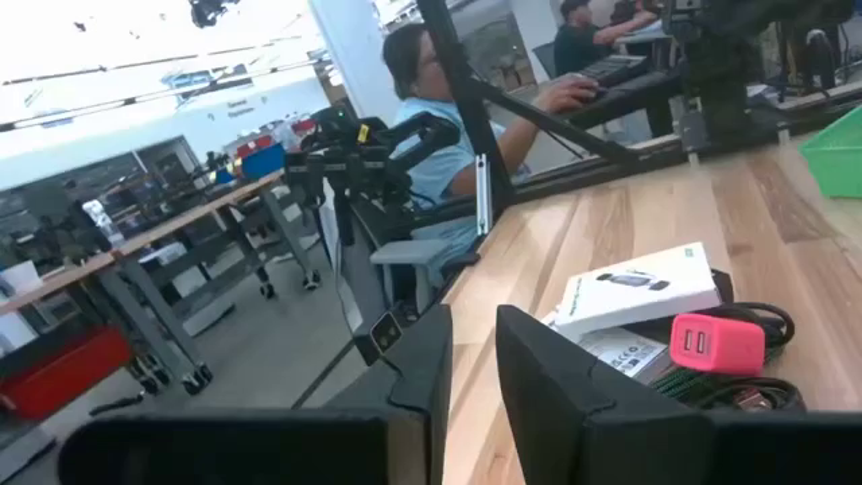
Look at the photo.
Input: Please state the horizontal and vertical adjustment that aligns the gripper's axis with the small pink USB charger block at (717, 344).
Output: Right by 15.8 centimeters, down by 9.0 centimeters.
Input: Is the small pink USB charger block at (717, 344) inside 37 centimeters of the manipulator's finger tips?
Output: Yep.
